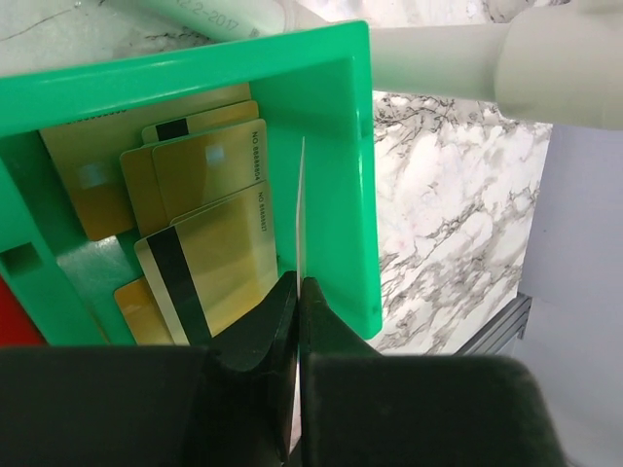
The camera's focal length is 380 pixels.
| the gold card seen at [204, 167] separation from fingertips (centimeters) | 7 |
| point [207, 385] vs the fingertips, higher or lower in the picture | lower |
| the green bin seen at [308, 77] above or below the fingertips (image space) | above |
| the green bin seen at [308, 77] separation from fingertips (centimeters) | 8 |
